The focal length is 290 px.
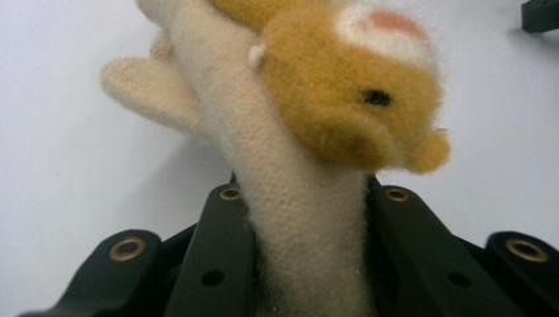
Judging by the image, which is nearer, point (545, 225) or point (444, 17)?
point (545, 225)

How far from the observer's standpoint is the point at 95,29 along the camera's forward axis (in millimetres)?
185

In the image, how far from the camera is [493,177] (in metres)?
0.166

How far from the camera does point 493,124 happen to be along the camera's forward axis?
0.582 ft

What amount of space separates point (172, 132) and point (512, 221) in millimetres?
198

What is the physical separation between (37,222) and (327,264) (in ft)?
0.499

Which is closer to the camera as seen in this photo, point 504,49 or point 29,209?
point 29,209

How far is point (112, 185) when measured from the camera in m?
0.151

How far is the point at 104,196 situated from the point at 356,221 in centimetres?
13.4

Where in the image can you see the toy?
(310, 132)

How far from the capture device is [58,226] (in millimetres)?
142

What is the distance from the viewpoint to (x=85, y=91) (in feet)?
0.556

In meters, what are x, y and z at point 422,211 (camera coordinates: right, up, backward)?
(0.038, -0.014, -0.074)

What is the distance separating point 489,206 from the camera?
0.525ft

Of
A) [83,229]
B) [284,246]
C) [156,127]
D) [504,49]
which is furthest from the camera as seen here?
[504,49]

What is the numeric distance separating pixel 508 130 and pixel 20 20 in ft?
1.047

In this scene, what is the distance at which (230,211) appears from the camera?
0.245ft

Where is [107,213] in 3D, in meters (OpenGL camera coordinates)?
(-0.088, -0.028, -0.146)
